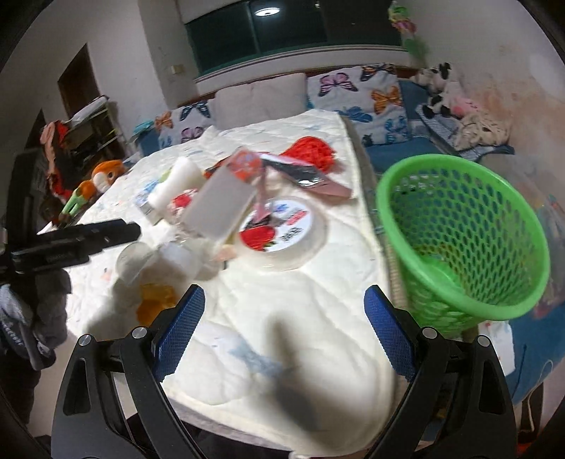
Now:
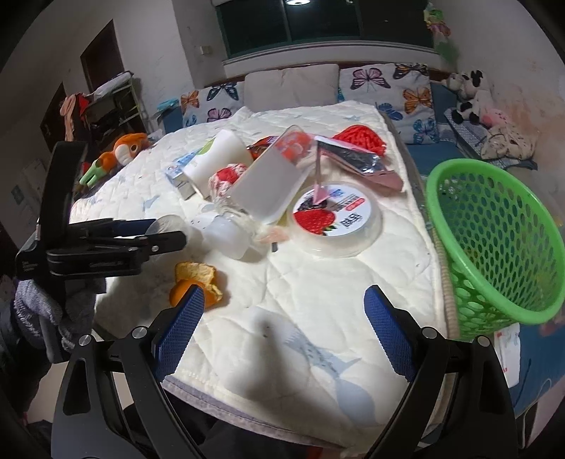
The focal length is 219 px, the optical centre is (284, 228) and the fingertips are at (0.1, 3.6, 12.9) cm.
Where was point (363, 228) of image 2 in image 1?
[302, 241]
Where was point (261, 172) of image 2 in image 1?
[212, 195]
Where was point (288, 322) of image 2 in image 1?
[234, 333]
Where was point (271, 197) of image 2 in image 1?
[223, 217]
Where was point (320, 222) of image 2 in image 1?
[262, 239]
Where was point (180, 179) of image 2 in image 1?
[147, 206]
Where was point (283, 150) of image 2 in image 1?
[234, 171]
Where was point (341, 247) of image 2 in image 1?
[284, 261]
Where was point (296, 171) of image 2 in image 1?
[249, 189]
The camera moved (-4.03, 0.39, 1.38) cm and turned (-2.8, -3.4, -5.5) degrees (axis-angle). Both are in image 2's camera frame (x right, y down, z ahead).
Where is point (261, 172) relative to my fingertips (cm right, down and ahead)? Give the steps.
In image 1: (212, 195)
Lens distortion: too large to triangulate
Depth by eye ≈ 20.3 cm
Right of the camera = (x - centre x) × depth / focal length = (261 - 284) × 20.3 / 219 = -2.1 cm
Down from the camera = (y - centre y) × depth / focal length = (172 - 228) × 20.3 / 219 = -5.2 cm
Offset = (right, down, depth) - fingertips = (-2.1, -5.2, 20.3) - (0.1, 3.6, 12.9) = (-2.2, -8.8, 7.4) cm
If I closed now, would that point be between the fingertips? no
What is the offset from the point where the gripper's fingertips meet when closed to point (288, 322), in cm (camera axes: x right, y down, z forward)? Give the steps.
In image 1: (234, 333)
Lens distortion: too large to triangulate
Depth by eye ≈ 14.7 cm
Right of the camera ≈ 0.3 cm
Down from the camera ≈ 6.8 cm
Offset = (right, down, depth) - fingertips = (0.3, 6.8, 14.7) - (0.1, 3.6, 12.9) = (0.2, 3.2, 1.8) cm
If I closed now, would that point be between the fingertips? no
